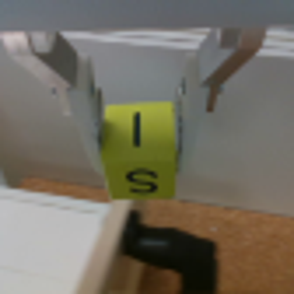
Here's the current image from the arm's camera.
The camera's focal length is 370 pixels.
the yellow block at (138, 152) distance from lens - 19.9cm
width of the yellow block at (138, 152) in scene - 3.8cm
